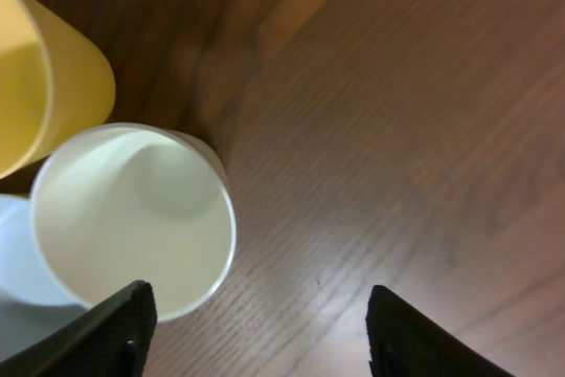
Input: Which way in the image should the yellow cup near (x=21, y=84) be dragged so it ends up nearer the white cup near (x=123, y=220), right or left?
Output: right
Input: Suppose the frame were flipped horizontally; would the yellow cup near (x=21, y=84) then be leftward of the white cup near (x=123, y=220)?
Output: no
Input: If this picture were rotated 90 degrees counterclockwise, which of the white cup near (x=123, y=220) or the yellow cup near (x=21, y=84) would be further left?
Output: the yellow cup
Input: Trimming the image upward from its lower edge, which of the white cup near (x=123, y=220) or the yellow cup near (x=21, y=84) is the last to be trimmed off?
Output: the yellow cup
